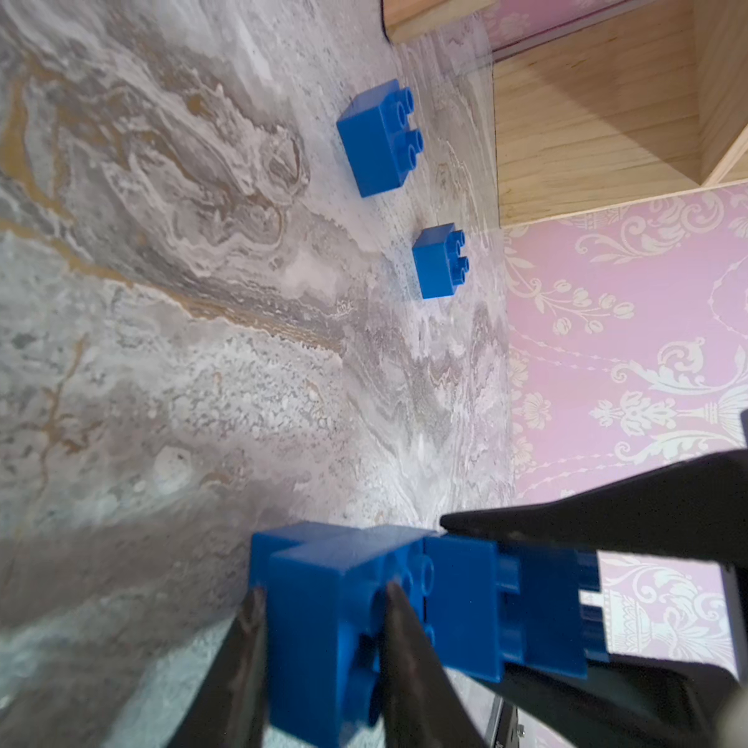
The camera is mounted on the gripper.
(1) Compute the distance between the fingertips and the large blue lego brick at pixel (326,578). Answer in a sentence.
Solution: I estimate 14 mm.
